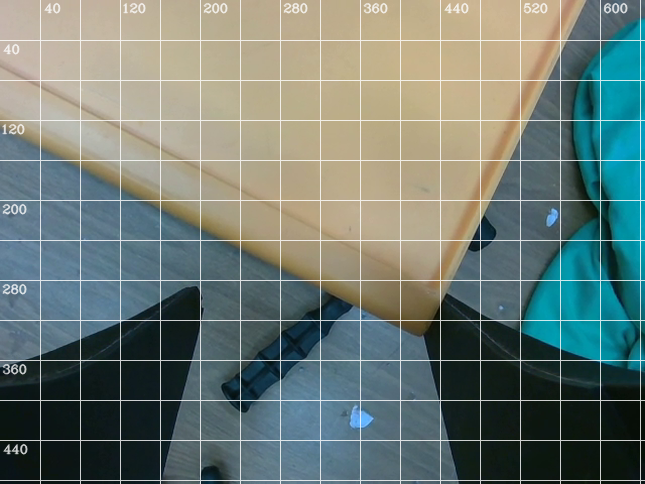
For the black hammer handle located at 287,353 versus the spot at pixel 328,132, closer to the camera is the spot at pixel 328,132.
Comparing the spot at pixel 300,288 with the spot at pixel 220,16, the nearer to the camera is the spot at pixel 220,16.
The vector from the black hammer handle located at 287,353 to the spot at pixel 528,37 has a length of 207 mm.
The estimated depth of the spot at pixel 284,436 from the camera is 263 mm.
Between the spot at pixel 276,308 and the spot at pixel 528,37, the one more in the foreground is the spot at pixel 528,37.
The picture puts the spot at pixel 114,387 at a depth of 89 mm.
